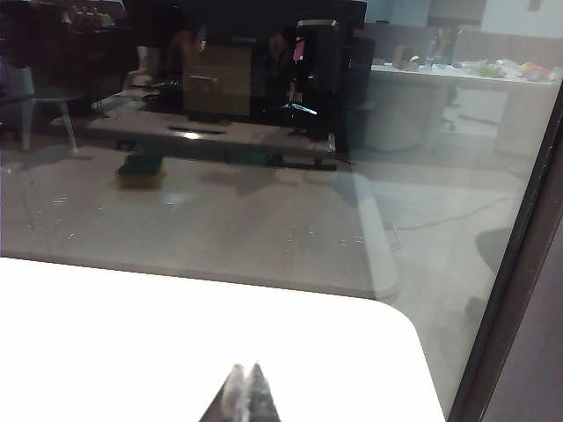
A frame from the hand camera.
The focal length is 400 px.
Determine the distance from pixel <464, 224> to pixel <198, 345>. (Unit: centimetres) Digits only.
33.0
Determine the distance from pixel <163, 305> to pixel <45, 319>. (Unit: centimetres) Digits only.
11.1
Determine the distance from pixel <489, 310> to pixel <415, 340>. (Unit: centimetres) Digits only.
13.5
Which lies at a shorter distance from the camera: pixel <198, 345> or pixel <464, 224>?
pixel <198, 345>
how far away is pixel <415, 340> from the camera in this shot
(Unit: centimetres) Digits only.
41.2
Is it pixel <489, 310> or pixel <45, 319> that's farther from the camera?
pixel <489, 310>
Camera distance of pixel <163, 305> in centimetres? Digits only.
42.9
Find out if pixel <296, 309> is farther than 88 cm from the camera
No.
